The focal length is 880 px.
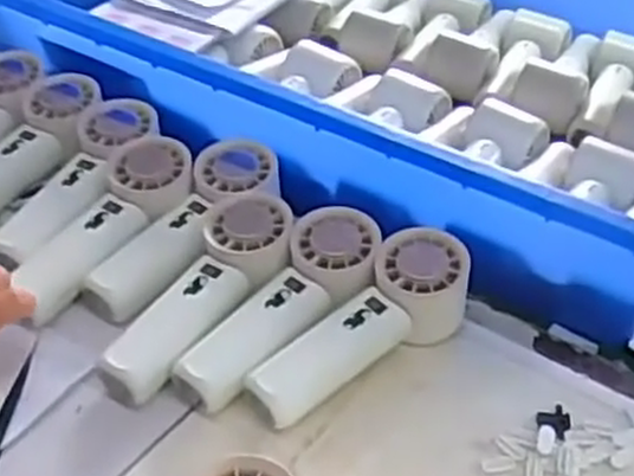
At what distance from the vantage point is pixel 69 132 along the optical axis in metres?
0.69

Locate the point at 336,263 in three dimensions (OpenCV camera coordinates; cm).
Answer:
(1.2, 1.6, 55.9)

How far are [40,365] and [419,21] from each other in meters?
0.56

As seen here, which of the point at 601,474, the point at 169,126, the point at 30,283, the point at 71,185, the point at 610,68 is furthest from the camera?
the point at 610,68

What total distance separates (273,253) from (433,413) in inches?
5.71

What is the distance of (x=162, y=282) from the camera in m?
0.58

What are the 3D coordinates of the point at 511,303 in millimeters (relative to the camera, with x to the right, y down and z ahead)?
(135, 45, 604)

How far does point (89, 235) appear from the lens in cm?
60.5

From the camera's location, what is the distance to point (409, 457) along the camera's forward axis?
497 mm

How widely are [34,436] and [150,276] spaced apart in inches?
5.00

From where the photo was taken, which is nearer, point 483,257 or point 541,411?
point 541,411

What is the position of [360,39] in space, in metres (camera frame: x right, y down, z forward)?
(0.042, -0.193, 0.857)

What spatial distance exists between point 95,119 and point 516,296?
346 mm

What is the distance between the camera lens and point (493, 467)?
1.612 feet

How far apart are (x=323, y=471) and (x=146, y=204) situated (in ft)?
0.78

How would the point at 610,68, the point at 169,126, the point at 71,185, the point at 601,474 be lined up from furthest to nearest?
1. the point at 610,68
2. the point at 169,126
3. the point at 71,185
4. the point at 601,474

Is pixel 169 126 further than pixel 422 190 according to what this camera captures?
Yes

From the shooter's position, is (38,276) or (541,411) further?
(38,276)

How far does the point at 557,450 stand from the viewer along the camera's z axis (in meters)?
0.50

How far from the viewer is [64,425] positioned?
0.52 m

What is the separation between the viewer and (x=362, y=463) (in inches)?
19.38

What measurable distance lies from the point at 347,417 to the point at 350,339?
46 mm

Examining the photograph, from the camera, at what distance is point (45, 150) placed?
692mm
